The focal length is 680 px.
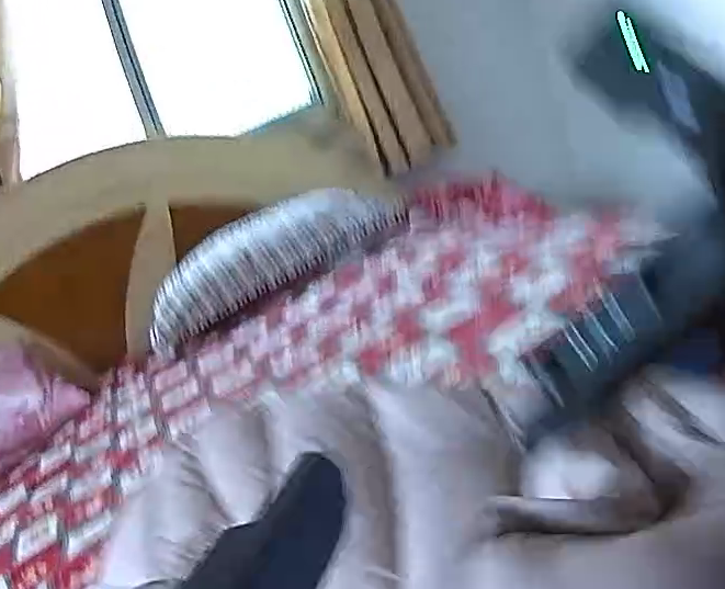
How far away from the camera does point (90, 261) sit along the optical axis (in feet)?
5.550

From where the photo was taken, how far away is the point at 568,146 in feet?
7.127

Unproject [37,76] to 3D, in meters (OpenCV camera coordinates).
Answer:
(-0.978, -0.588, 1.717)

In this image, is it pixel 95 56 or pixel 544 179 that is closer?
pixel 95 56

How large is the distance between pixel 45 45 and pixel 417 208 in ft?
3.979

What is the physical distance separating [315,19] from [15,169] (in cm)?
92.6

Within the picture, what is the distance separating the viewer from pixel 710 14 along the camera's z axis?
137.7 cm

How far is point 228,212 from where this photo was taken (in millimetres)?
1799

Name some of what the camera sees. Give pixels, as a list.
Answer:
- checked bedspread (371,323)

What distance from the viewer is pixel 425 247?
4.390ft

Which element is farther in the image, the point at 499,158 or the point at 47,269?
the point at 499,158

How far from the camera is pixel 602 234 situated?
0.935 meters

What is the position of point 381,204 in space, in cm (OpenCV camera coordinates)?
(4.0, -20.4, 154.8)

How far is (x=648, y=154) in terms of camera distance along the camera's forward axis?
6.072 feet

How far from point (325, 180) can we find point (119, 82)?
2.259 feet

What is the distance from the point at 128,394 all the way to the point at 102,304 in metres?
0.464

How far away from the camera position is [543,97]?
7.016ft

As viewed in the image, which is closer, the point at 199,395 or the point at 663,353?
the point at 663,353
